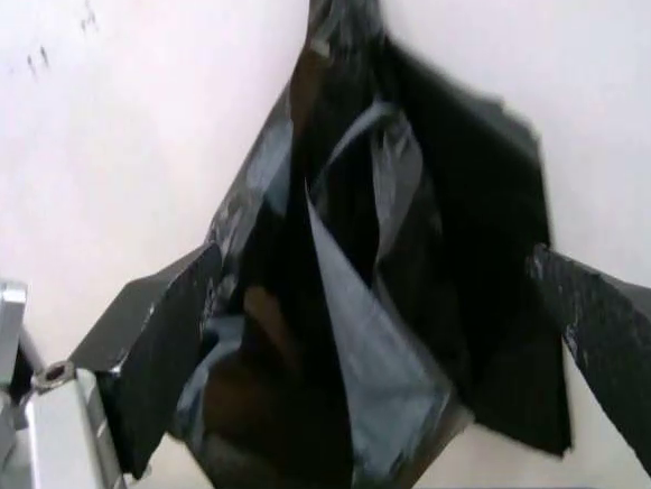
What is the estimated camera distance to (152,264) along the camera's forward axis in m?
0.53

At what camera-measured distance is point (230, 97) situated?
0.41m

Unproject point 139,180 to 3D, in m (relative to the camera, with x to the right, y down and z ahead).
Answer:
(-0.249, -0.064, 0.489)

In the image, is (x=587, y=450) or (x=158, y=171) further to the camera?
(x=158, y=171)

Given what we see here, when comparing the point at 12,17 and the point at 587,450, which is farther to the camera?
the point at 12,17

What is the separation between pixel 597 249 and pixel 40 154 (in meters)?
0.70

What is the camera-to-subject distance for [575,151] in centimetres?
30.1

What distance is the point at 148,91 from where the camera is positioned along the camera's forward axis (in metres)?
0.44

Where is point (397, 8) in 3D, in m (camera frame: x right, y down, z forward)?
(0.064, -0.157, 0.322)

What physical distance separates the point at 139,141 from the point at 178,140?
62 millimetres

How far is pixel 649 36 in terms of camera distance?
26.5cm

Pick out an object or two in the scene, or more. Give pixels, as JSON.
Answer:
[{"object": "bag", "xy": [361, 312]}]

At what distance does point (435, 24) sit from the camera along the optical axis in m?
0.31

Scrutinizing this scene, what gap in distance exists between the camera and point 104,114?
478 mm

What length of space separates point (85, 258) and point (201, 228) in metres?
0.24

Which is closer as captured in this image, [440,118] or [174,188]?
[440,118]

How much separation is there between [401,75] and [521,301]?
0.18 meters

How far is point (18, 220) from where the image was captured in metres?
0.61
